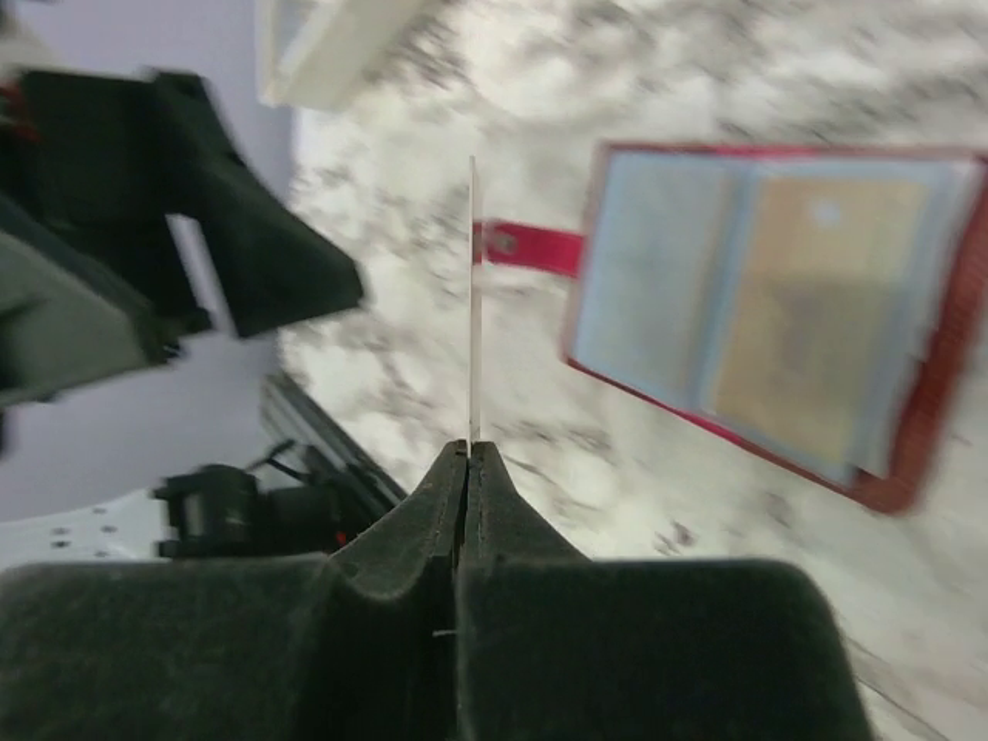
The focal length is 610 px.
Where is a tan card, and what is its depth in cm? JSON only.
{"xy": [825, 269], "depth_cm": 19.4}
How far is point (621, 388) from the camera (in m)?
0.27
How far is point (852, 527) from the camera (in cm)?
19.2
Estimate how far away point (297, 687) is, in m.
0.03
